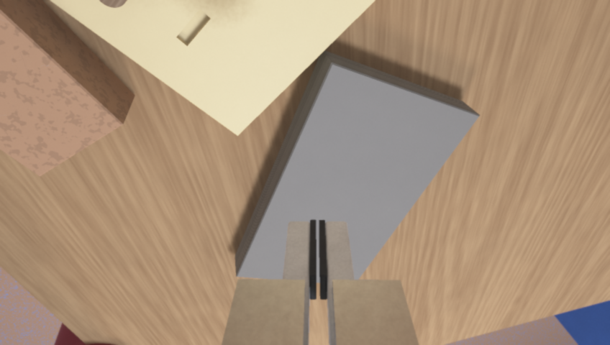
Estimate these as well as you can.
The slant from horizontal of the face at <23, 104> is 0 deg.
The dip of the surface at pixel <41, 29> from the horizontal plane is 90 deg.
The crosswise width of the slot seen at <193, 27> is 0.7 cm.
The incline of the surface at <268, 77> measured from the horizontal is 0 deg.
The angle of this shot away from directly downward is 40 deg.
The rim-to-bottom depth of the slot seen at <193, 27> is 0.4 cm.
